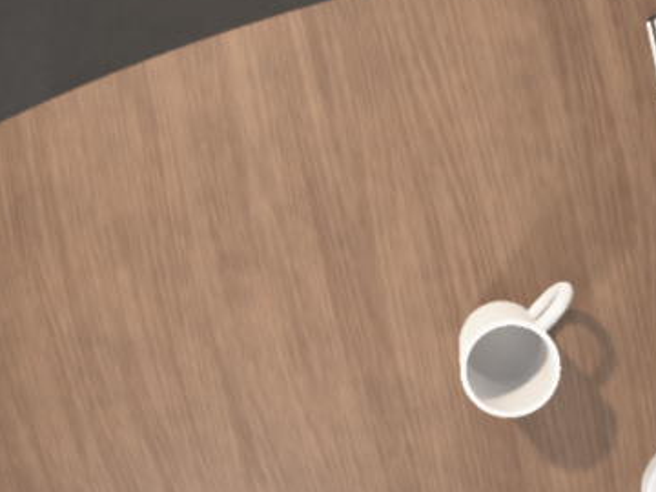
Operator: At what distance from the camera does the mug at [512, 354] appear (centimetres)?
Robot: 49.6
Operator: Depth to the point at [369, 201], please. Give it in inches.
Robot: 20.3
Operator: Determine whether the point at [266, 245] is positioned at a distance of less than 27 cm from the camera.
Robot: No.
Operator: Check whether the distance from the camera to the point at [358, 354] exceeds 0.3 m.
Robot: Yes.
